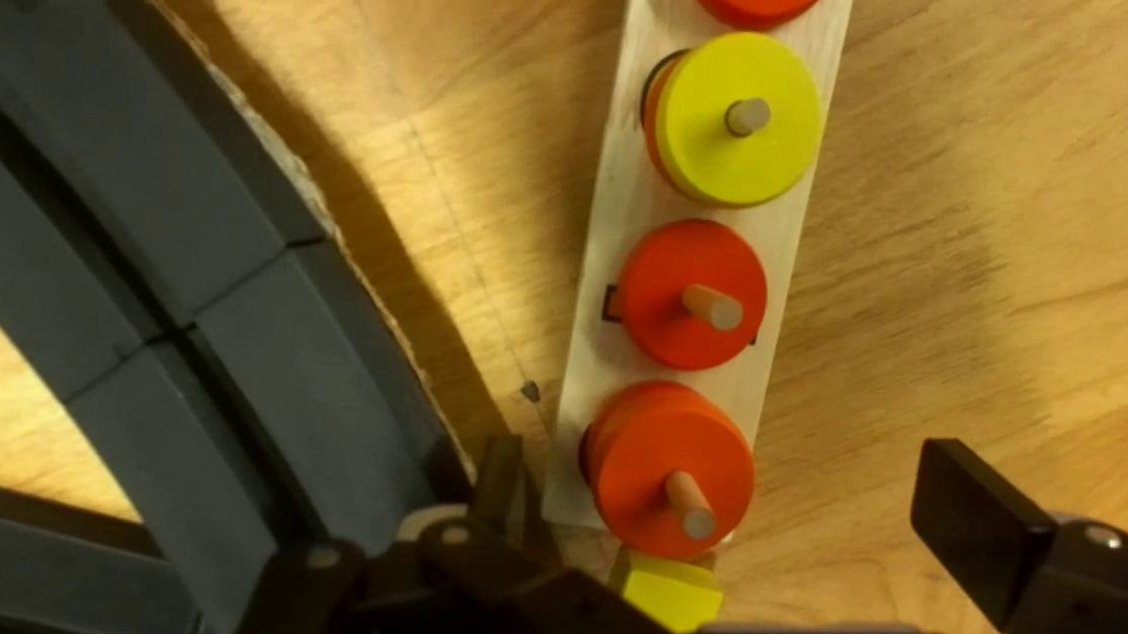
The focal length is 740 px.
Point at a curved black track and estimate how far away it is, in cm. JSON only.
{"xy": [230, 302], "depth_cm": 14.5}
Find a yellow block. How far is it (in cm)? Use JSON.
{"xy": [672, 593], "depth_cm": 18.6}
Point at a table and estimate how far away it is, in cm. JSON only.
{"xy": [903, 302], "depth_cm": 20.7}
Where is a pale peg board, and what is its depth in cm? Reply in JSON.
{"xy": [591, 353], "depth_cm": 19.0}
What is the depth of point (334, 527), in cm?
15.9
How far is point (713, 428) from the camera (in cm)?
16.6
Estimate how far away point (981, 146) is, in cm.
20.0
